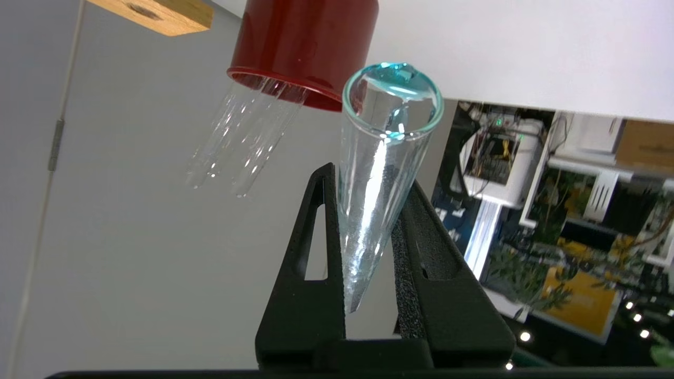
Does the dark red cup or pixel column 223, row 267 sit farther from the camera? Pixel column 223, row 267.
